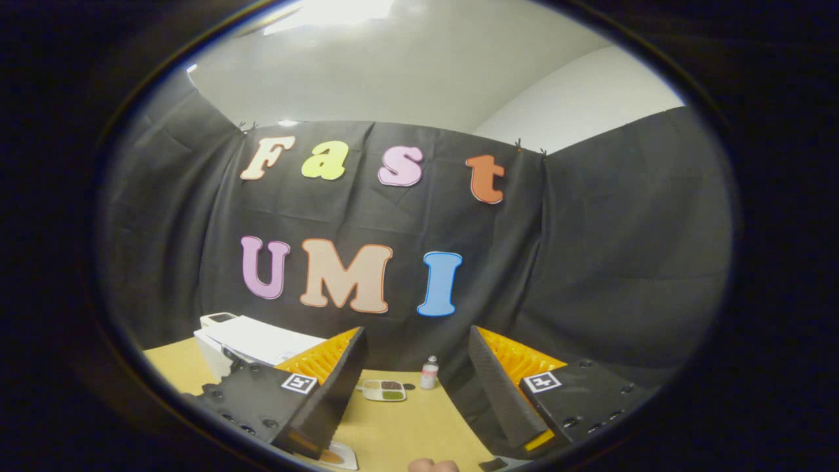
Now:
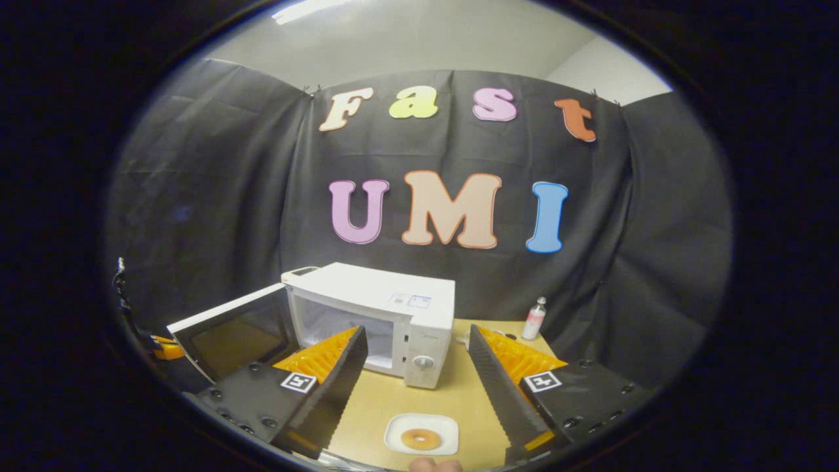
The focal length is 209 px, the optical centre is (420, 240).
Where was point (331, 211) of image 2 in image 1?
[242, 264]
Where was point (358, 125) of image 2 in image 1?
[273, 178]
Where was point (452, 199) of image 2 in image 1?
[345, 268]
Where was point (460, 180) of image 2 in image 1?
[353, 250]
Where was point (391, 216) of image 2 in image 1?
[292, 277]
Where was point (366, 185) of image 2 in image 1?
[270, 245]
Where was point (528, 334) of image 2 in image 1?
[425, 384]
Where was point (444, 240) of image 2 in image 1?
[338, 304]
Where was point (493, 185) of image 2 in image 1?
[384, 255]
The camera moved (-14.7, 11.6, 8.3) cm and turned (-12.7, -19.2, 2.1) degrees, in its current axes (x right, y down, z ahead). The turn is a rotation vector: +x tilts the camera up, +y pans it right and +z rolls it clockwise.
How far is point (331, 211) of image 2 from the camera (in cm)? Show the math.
Same point in image 1: (242, 264)
Lens distortion: too large to triangulate
Estimated depth ≈ 84.8 cm
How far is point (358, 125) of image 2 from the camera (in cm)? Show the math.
Same point in image 1: (273, 178)
Lens distortion: too large to triangulate
Estimated depth ≈ 79.9 cm
